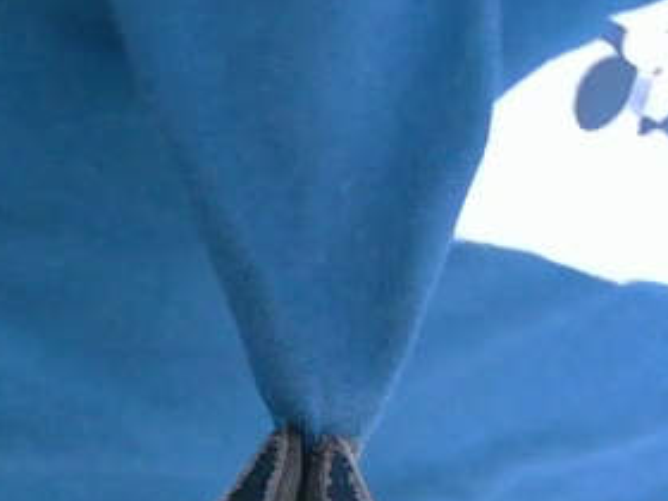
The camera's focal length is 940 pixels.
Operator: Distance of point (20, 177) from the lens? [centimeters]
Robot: Roughly 21.0 centimeters from the viewpoint.
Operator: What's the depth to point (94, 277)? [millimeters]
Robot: It's 228 millimeters away.
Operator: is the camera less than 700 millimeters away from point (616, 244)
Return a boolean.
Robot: True
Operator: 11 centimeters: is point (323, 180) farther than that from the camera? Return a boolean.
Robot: True
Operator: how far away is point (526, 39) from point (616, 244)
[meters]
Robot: Roughly 0.093 meters in a straight line.
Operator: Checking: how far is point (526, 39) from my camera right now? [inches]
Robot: Approximately 9.6 inches.
